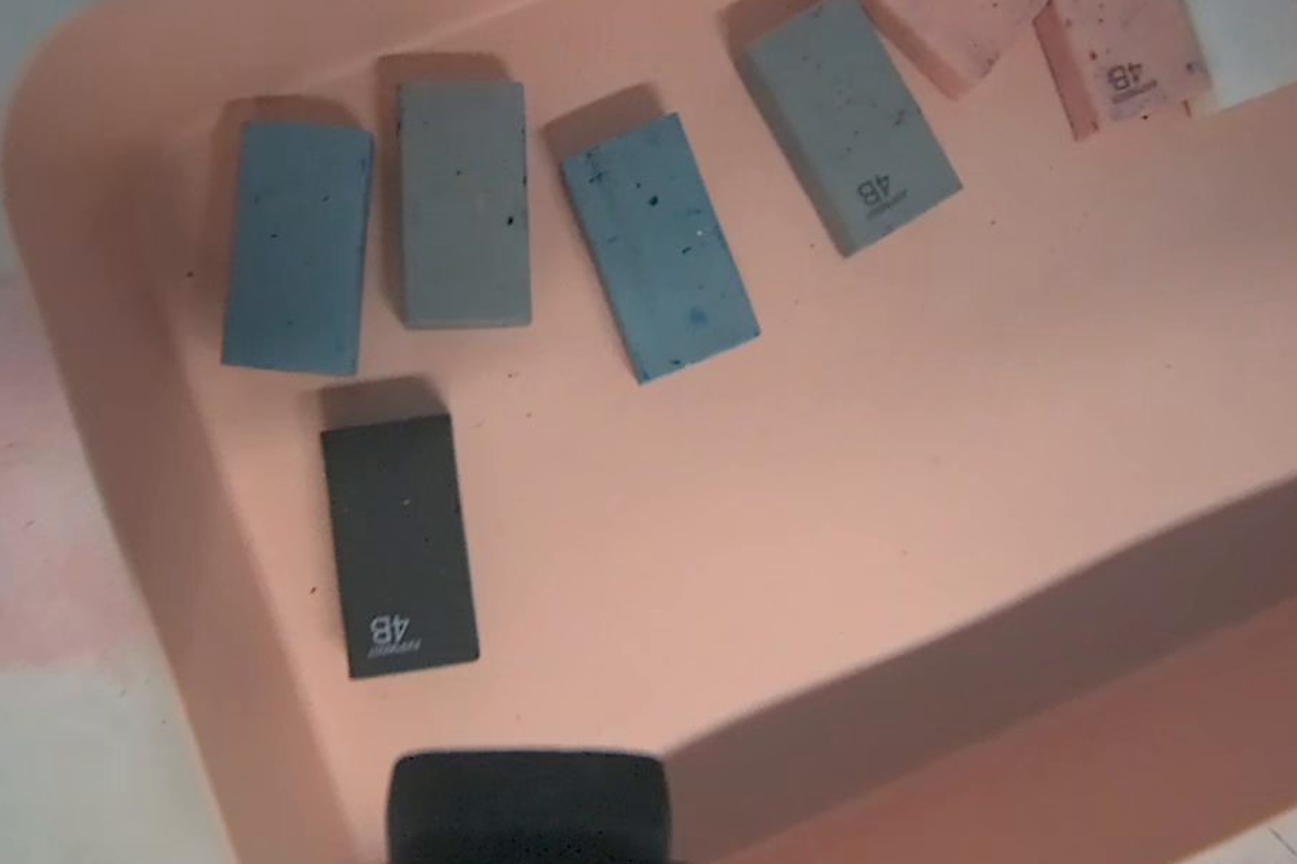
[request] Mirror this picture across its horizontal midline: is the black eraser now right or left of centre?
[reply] Left.
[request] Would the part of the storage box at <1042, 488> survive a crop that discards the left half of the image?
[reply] Yes.
